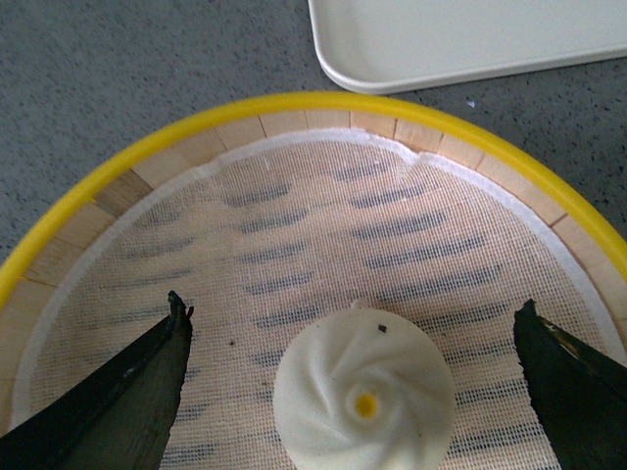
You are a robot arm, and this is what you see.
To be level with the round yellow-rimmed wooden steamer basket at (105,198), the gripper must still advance 0.056 metres.
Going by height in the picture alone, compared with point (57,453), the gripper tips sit higher.
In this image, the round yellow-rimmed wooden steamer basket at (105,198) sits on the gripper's left.
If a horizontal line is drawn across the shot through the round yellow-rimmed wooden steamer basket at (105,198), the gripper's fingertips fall below it.
